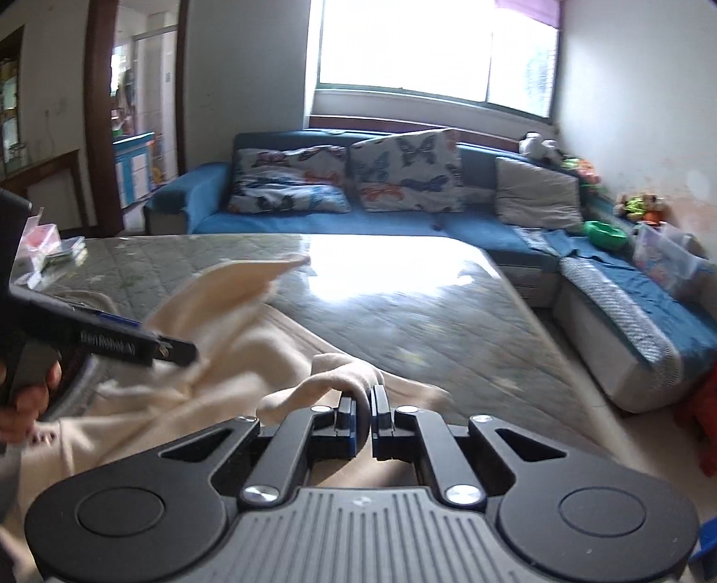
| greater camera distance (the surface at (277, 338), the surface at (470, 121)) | the surface at (470, 121) |
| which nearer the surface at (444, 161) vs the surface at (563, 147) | the surface at (444, 161) |
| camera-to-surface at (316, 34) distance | 1.85 m |
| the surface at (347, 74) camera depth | 2.31 m |
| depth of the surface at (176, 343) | 0.23 m |
